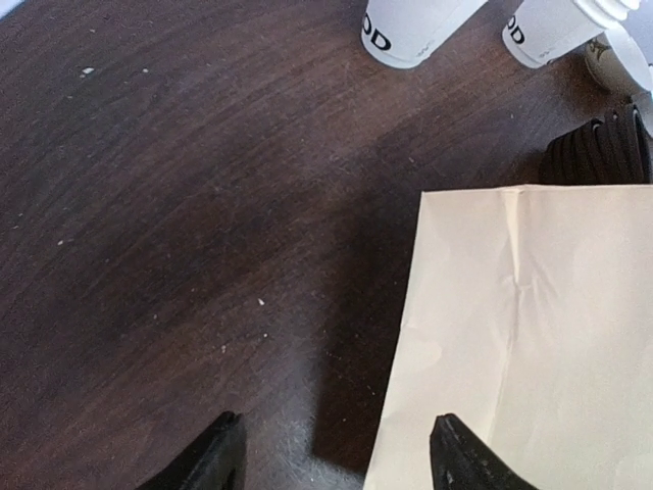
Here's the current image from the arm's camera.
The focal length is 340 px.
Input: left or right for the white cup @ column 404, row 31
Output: right
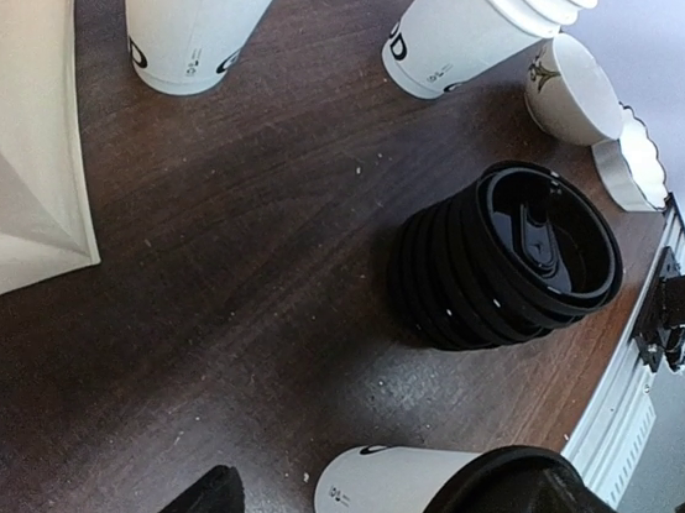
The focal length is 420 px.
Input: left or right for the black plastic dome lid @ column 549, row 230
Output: right
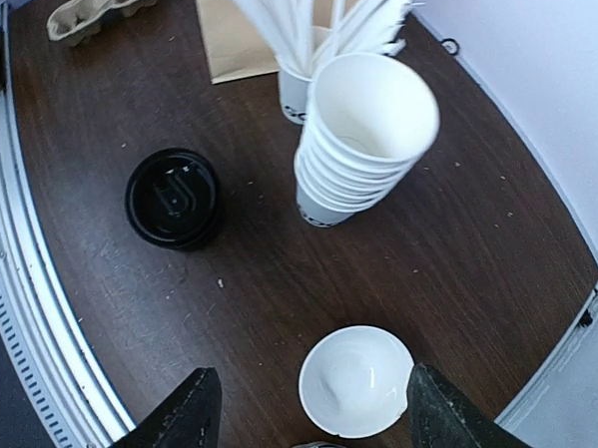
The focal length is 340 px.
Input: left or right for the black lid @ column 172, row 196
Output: left
